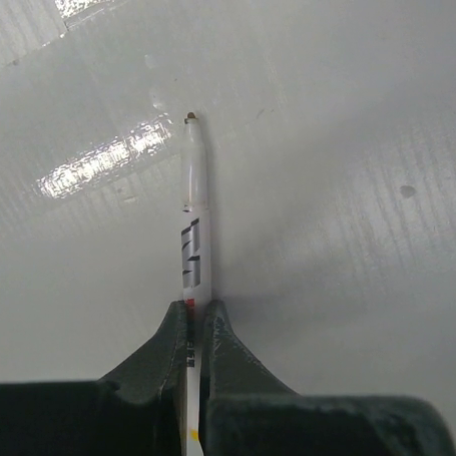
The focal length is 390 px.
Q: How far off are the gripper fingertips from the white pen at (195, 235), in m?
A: Approximately 0.037 m
